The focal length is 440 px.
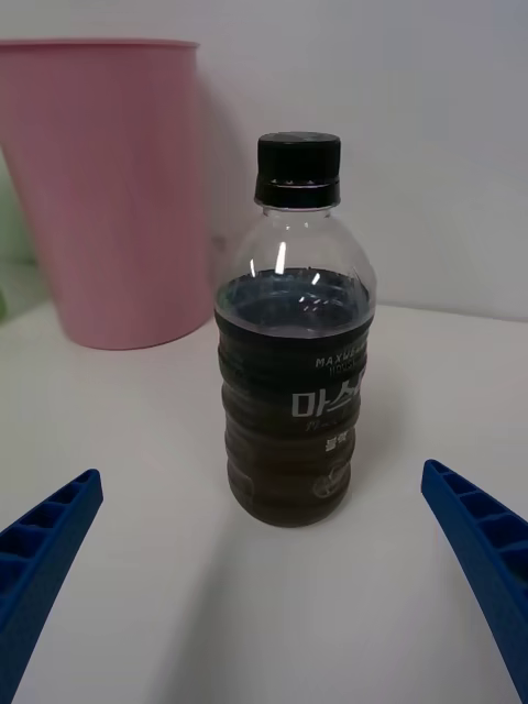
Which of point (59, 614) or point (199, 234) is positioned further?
point (199, 234)

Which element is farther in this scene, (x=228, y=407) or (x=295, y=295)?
(x=228, y=407)

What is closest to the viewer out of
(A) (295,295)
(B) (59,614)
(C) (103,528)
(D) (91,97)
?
(A) (295,295)

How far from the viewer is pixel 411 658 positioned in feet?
0.566

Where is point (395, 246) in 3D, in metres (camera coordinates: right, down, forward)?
(0.127, -0.102, 0.404)

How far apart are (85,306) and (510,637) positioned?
13.74 inches

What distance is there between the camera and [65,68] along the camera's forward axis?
10.32 inches

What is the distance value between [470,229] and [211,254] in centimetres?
25.5

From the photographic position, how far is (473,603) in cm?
19.0

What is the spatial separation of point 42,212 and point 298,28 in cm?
24.6

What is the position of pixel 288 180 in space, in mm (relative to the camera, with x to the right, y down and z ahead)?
(10, -59, 147)

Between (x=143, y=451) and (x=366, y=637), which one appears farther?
(x=143, y=451)

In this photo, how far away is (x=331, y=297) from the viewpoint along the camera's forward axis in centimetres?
16.2

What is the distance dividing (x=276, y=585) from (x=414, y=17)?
38.7cm

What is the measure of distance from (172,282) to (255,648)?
10.83 inches

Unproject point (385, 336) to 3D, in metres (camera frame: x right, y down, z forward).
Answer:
(0.114, -0.017, 0.390)

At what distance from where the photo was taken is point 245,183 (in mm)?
416

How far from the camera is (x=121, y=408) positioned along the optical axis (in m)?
0.311

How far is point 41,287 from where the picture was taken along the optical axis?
50.3 cm

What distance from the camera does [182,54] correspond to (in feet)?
0.975

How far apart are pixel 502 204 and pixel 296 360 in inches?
11.80

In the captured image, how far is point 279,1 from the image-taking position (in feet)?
1.087

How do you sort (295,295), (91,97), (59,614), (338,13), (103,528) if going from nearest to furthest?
(295,295)
(59,614)
(103,528)
(91,97)
(338,13)
